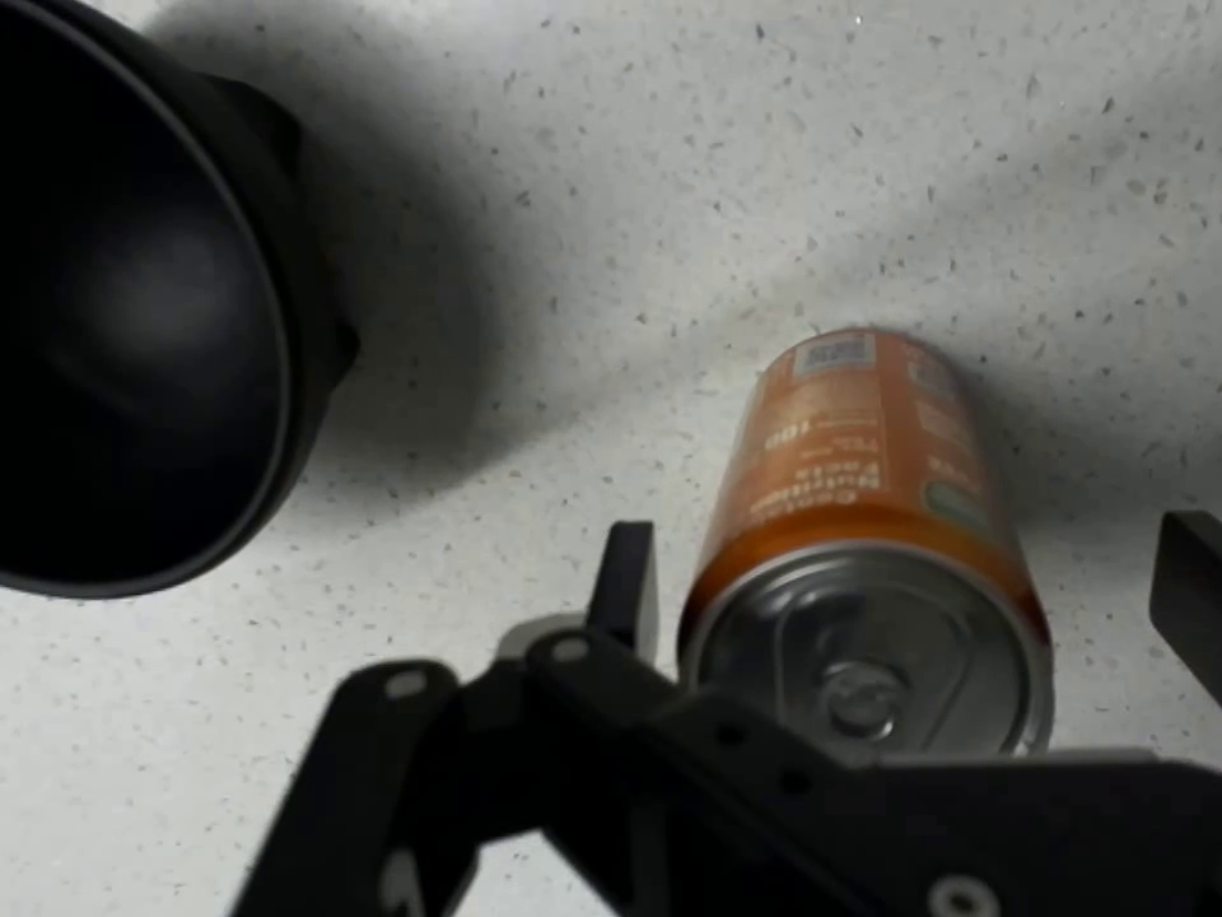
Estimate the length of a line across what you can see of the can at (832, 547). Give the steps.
Real size: about 5.0 cm
Endpoints: (702, 553), (1017, 540)
Size in the image = sqrt((1017 - 702)^2 + (553 - 540)^2) = 315 px
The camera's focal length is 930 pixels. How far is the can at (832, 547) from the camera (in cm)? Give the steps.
Distance = focal length * real size / size in the image = 930 * 5.0 / 315 = 14.8 cm
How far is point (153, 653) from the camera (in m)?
0.280
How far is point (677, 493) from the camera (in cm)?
23.9
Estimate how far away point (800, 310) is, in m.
0.216
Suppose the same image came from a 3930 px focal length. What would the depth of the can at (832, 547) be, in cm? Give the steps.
Distance = focal length * real size / size in the image = 3930 * 5.0 / 315 = 62.4 cm
